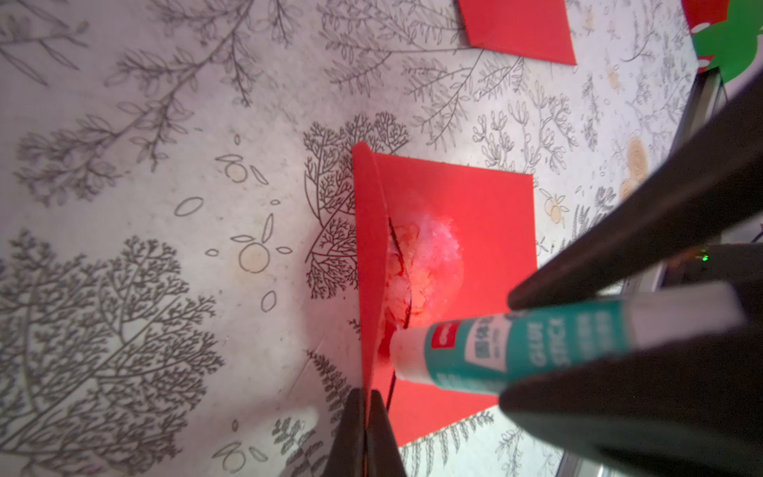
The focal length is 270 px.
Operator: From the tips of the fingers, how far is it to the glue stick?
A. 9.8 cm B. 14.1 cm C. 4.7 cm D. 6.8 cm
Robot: C. 4.7 cm
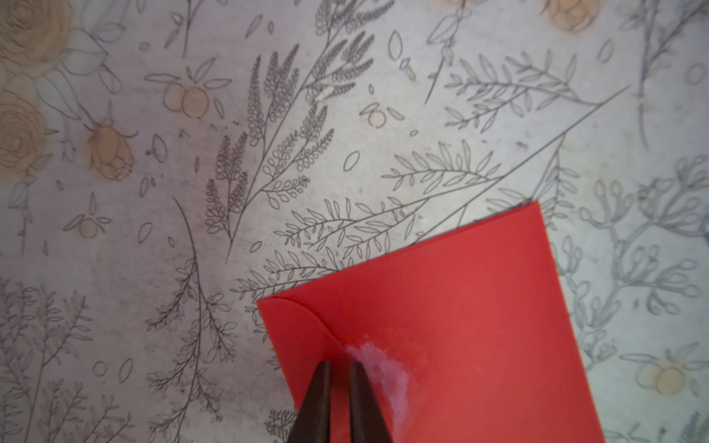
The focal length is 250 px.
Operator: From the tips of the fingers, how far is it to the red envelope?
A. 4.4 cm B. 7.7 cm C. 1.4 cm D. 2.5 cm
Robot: A. 4.4 cm
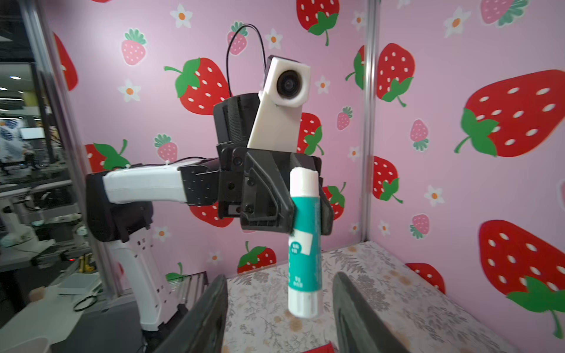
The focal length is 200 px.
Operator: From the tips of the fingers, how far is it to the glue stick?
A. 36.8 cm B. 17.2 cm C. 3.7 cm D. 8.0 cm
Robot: C. 3.7 cm
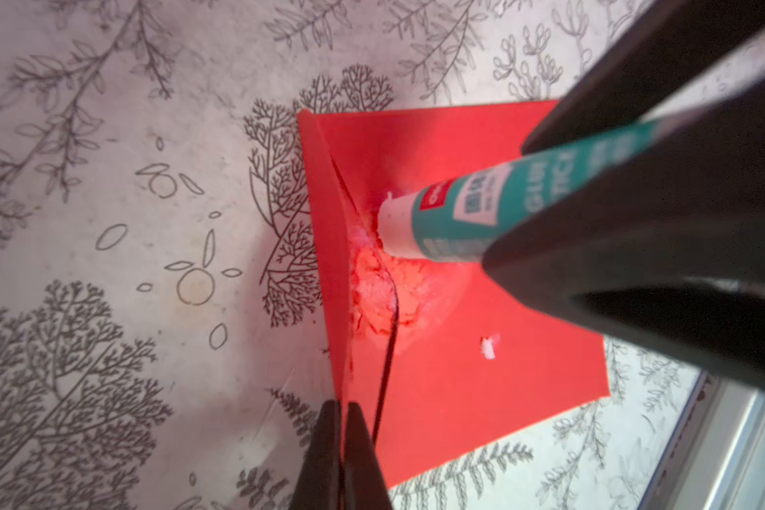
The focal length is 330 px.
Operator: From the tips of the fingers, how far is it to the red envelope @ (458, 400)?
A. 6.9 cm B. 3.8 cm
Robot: B. 3.8 cm
